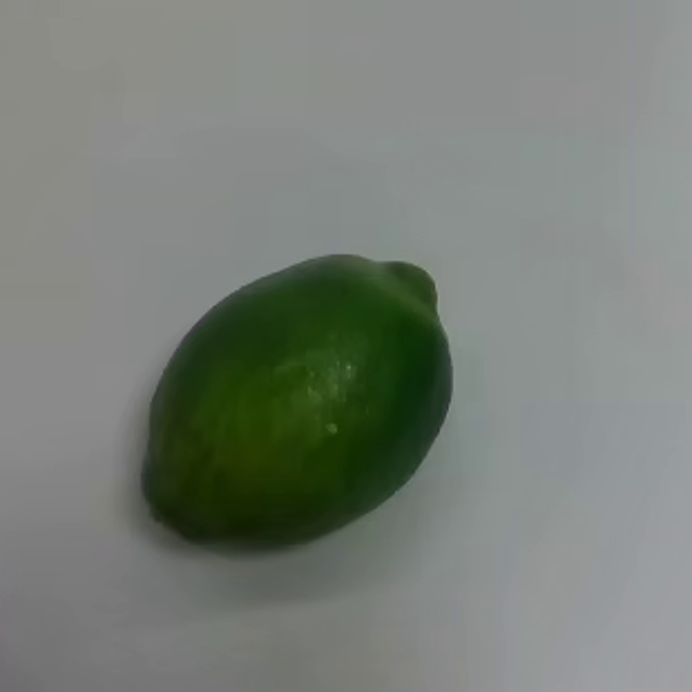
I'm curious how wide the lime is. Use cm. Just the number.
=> 7.6
